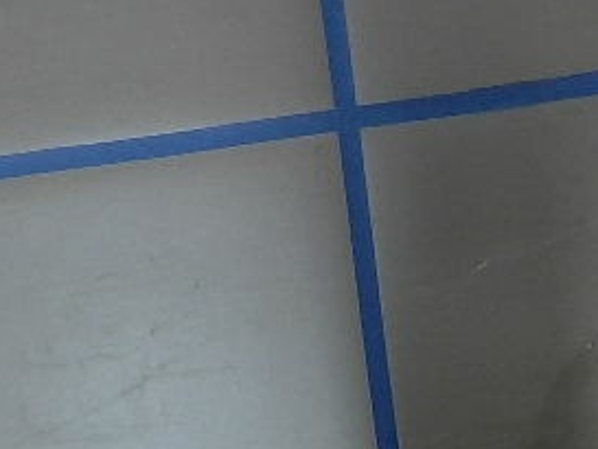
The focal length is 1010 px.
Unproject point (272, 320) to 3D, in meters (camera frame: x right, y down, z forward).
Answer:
(-0.012, 0.045, 0.470)

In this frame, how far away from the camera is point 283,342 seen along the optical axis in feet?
1.54

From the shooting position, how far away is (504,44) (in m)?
0.46

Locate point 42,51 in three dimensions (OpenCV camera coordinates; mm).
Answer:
(-114, -76, 464)

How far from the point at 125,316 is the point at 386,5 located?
0.602 ft

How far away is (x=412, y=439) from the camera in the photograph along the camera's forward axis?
472mm

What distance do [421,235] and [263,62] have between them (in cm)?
10.5

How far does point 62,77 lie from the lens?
46.5 centimetres

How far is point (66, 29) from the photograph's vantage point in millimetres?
463

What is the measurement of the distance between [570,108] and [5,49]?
254mm

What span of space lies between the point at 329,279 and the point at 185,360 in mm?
78

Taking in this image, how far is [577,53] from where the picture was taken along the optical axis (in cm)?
45.7

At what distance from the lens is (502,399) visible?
469 mm

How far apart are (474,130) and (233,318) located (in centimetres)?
13.9

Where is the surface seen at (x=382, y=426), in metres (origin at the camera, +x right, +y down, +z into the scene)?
(0.039, 0.095, 0.472)

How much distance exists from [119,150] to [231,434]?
0.14 metres

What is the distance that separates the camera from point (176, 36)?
0.46 m

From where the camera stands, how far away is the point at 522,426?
470 millimetres
